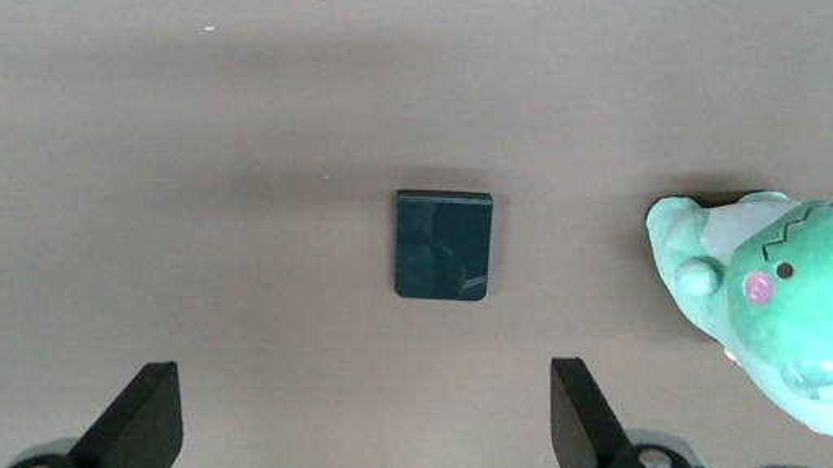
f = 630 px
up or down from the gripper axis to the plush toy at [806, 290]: Down
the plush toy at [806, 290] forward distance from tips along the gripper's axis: 139 millimeters
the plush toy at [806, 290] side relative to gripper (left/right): Right
